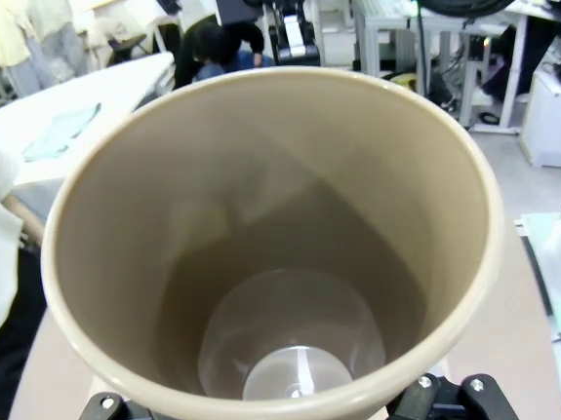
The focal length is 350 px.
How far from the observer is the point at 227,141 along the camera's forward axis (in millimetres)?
125

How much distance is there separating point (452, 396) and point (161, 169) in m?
0.12

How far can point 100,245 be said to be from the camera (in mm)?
93

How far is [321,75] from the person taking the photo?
113mm

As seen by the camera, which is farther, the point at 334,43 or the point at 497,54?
the point at 334,43

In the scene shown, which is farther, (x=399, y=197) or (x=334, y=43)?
(x=334, y=43)

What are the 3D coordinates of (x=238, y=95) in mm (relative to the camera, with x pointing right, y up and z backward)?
(-14, 40, -119)

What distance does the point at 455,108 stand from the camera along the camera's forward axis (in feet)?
5.93

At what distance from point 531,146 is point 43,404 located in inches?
85.36

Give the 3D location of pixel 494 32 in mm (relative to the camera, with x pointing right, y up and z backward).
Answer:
(1432, 1199, -1859)

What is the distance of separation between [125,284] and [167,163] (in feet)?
0.14

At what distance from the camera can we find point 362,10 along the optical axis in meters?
1.55

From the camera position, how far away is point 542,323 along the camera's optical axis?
0.28m

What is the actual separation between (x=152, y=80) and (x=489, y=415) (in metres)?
1.03

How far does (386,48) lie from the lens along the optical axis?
2100 mm

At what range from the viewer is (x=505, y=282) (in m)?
0.33

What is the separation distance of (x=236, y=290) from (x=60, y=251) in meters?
0.10

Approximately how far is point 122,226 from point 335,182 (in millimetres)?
76

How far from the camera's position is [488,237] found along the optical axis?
2.48 inches

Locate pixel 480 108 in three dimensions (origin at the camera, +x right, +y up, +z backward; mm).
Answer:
(1274, 654, -1952)

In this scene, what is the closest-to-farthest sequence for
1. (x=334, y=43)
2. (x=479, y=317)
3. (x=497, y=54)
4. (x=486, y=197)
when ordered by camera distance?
(x=486, y=197) → (x=479, y=317) → (x=497, y=54) → (x=334, y=43)

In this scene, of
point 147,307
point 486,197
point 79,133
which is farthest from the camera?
point 79,133

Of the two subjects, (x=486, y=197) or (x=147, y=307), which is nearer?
(x=486, y=197)
